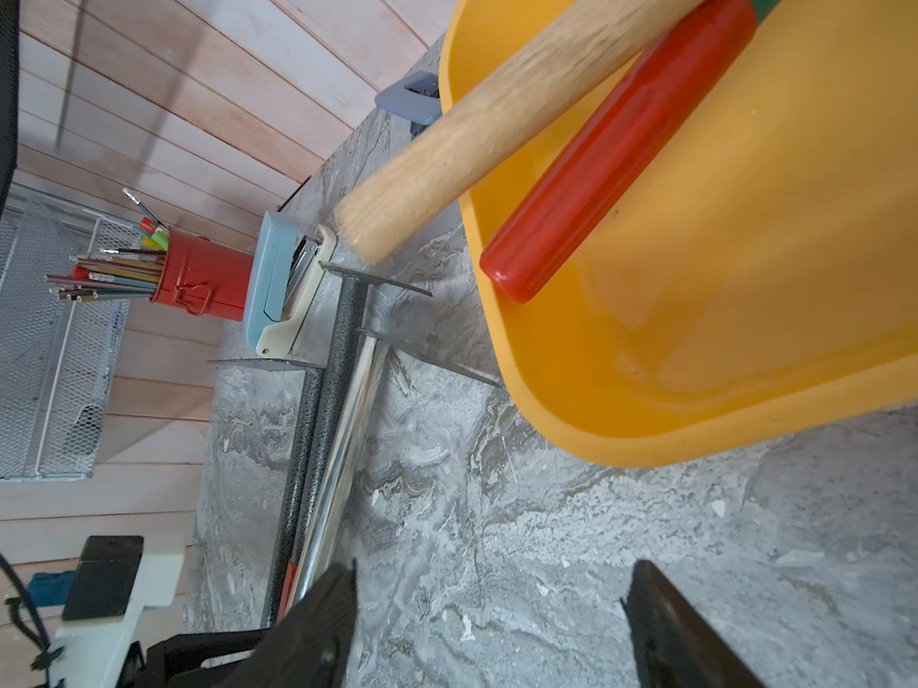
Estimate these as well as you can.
Prompt: Determine how far the end effector tips are from the red grip at (x=666, y=83). Roughly is fine. Answer in a sentence.
Response: The red grip at (x=666, y=83) sits 146 mm from the gripper's fingertips.

